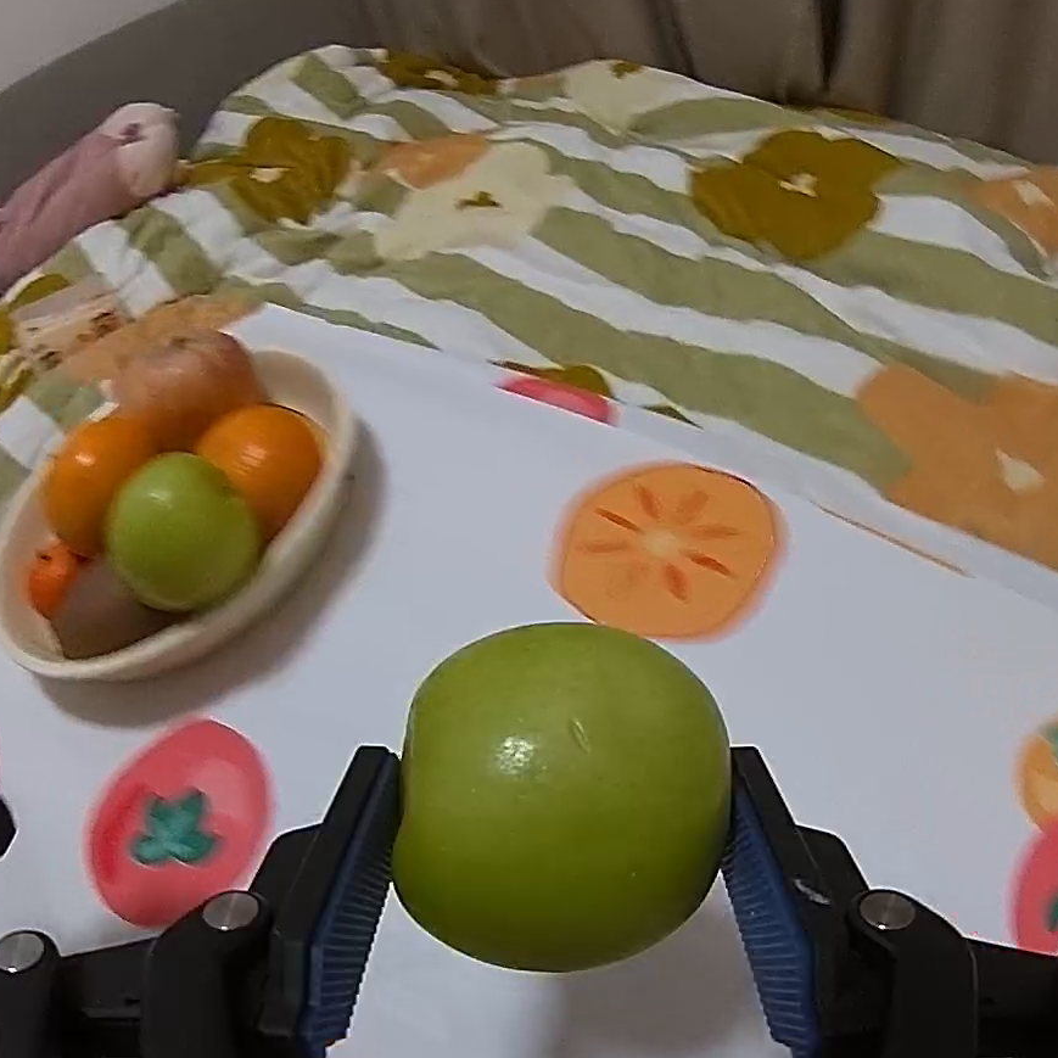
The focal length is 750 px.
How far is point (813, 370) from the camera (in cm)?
57.5
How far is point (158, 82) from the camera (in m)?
1.013
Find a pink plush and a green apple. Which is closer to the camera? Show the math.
Pink plush: at (112, 168), depth ~ 85.7 cm
Green apple: at (565, 762), depth ~ 8.9 cm
Compare the depths: 8.9 < 85.7
Closer to the camera: green apple
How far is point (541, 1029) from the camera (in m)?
0.179
